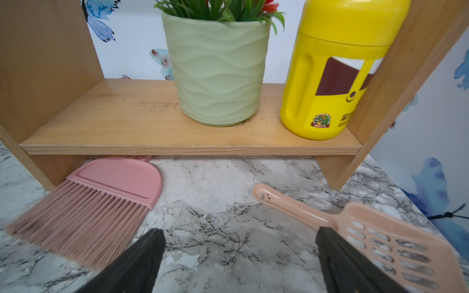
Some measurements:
Lining my fingers up with the peach slotted plastic scoop at (292,202) takes a sideways move of 6 centimeters right.
The z-distance from the camera to the peach slotted plastic scoop at (292,202) is 19 centimeters.
